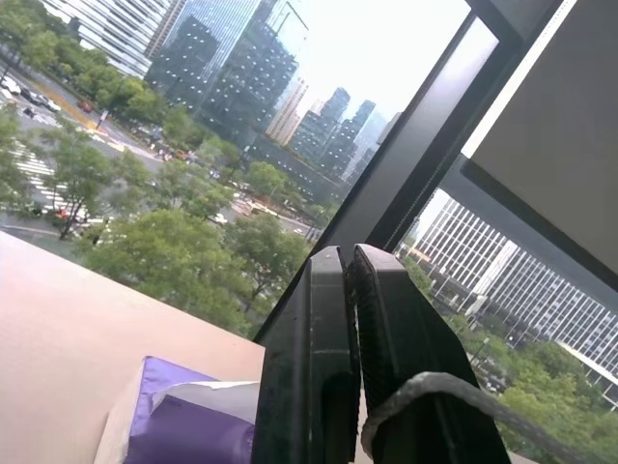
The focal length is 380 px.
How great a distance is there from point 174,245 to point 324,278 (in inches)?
31.56

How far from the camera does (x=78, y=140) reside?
28.42 inches

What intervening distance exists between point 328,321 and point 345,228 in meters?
0.833

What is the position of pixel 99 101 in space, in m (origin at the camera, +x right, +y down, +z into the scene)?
(-0.399, -0.253, 0.720)

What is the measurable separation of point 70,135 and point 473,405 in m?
0.839

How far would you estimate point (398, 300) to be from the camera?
0.230ft

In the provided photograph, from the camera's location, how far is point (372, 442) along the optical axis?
68 mm

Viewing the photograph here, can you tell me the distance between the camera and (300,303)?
0.071 metres

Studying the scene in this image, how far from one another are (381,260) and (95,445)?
0.254 metres

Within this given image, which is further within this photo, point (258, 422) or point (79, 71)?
point (79, 71)

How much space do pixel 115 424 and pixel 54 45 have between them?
715 millimetres

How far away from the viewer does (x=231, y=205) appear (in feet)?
2.797

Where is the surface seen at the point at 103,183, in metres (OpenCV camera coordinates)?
(-0.408, -0.100, 0.754)

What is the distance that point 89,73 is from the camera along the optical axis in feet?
2.301

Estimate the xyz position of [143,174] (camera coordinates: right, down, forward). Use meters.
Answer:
(-0.342, -0.122, 0.784)

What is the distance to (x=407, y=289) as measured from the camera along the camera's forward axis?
74 mm

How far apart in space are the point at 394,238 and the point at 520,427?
2.715ft

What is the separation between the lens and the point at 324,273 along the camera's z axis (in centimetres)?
7.8

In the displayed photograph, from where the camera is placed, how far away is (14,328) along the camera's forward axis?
30.1 centimetres
